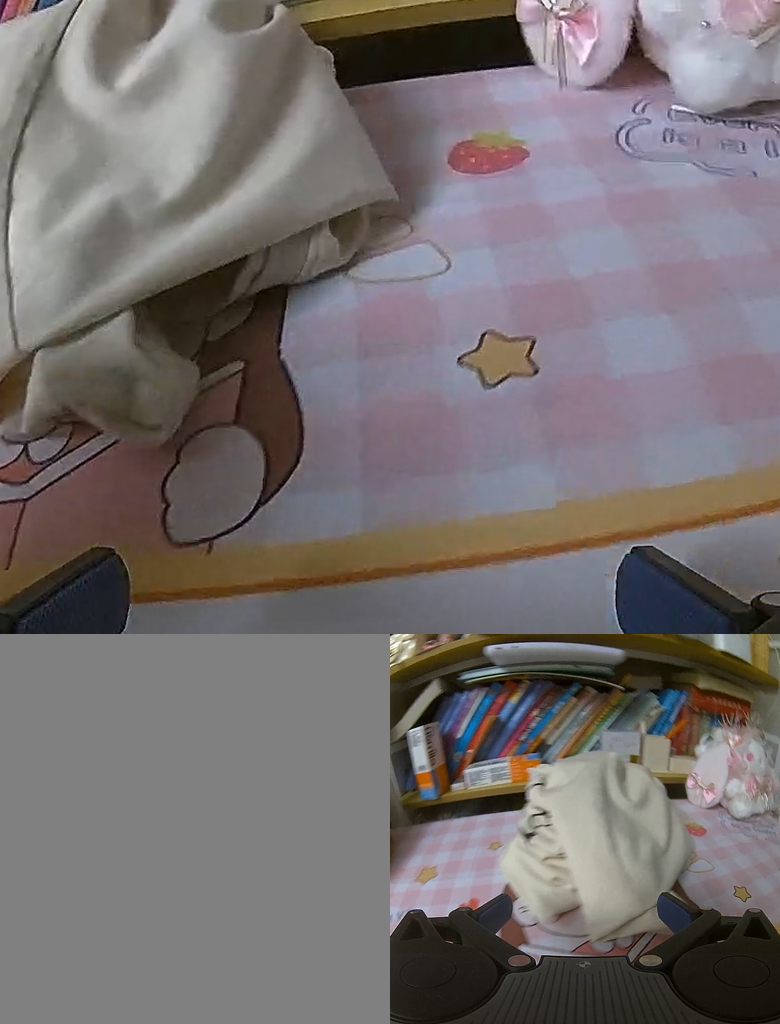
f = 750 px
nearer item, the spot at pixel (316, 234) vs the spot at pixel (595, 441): spot at pixel (595, 441)
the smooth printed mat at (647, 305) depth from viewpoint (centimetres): 25
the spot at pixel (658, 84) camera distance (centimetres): 38
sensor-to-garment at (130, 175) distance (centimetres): 25
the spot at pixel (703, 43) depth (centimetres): 32
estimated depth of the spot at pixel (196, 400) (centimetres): 24
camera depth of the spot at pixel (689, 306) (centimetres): 24
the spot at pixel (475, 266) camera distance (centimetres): 28
